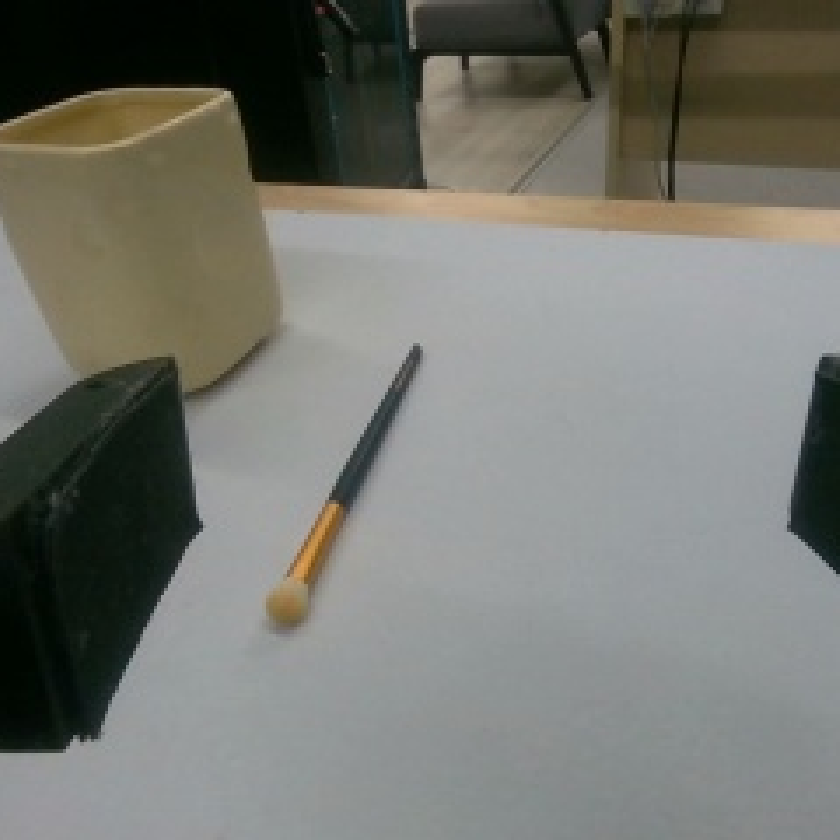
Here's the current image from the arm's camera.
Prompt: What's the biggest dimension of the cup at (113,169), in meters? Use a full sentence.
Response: The overall length of the cup at (113,169) works out to 0.142 m.

